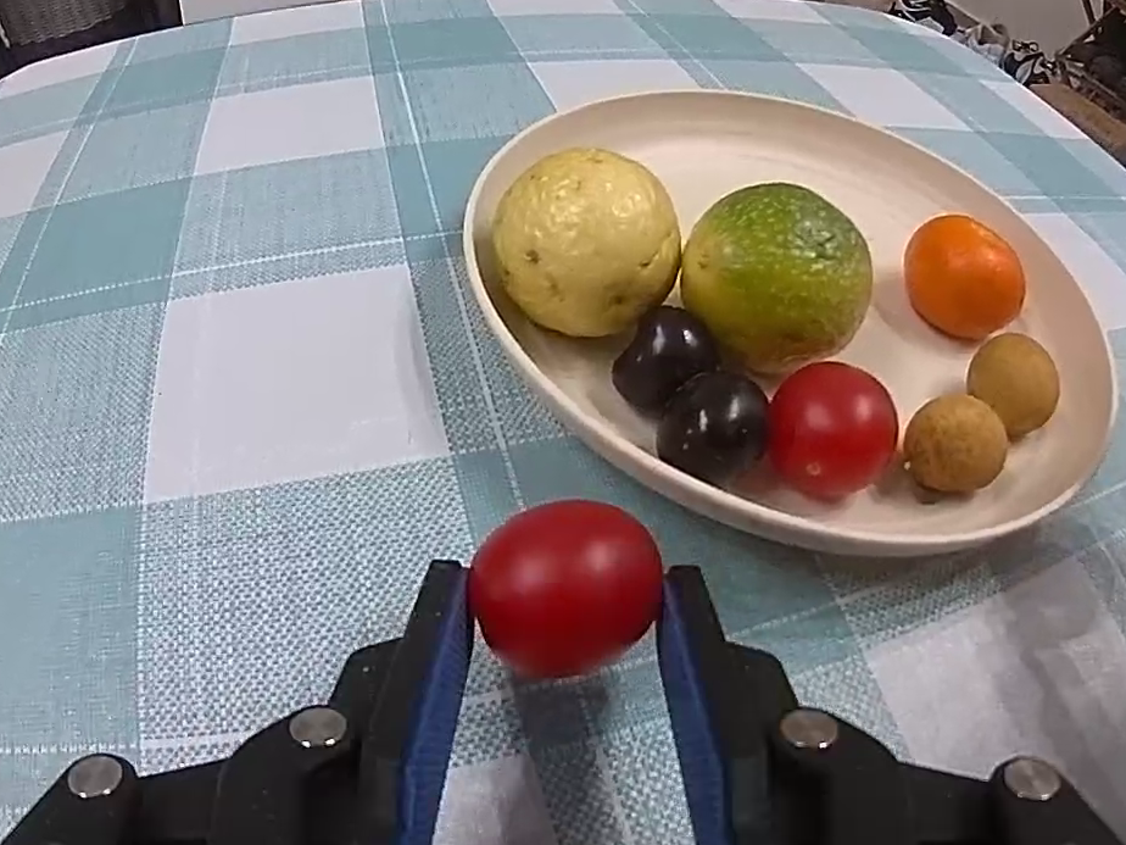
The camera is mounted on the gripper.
Query: I need the width of the red tomato at (567,587).
Result: 30 mm
Query: At what distance from the camera does the cream plate appear?
Result: 266 mm
Query: how far the cream plate at (708,142) from the red tomato at (567,587)
Result: 205 mm
